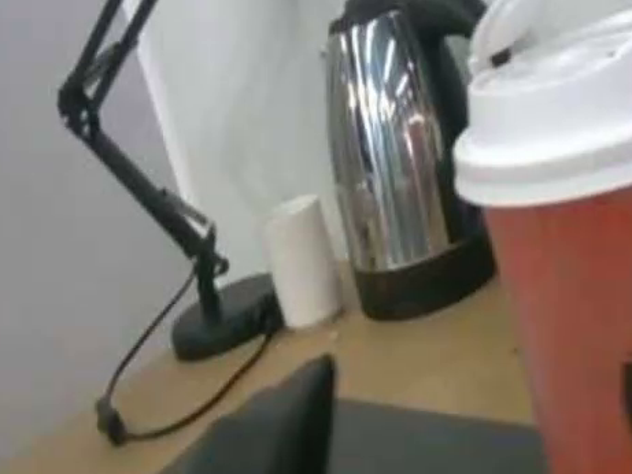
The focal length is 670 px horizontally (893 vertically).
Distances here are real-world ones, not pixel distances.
- point-to-point distance pixel (359, 141)–pixel (443, 78): 3.6 inches
- Euclidean distance pixel (272, 80) to pixel (161, 96): 12.1 inches
- lens-to-pixel (272, 80) distance: 38.3 inches
- pixel (424, 448) camera range: 17.6 inches
- pixel (443, 78) range from camera: 25.2 inches
- pixel (269, 33) z-depth: 37.3 inches
- range offset pixel (161, 96) behind pixel (359, 141): 21.9 inches
